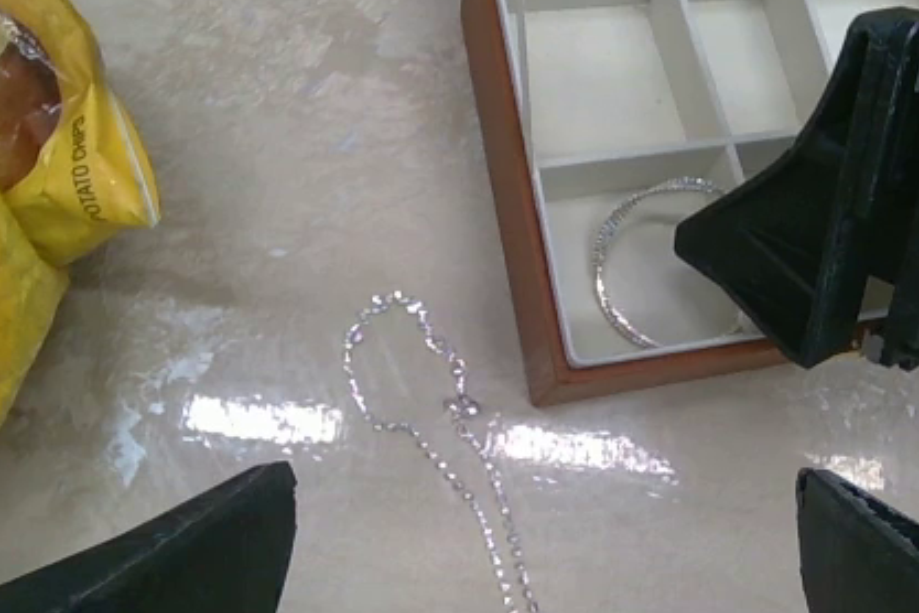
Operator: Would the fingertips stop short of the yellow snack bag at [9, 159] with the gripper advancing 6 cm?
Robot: yes
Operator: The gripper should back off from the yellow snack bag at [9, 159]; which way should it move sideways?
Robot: right
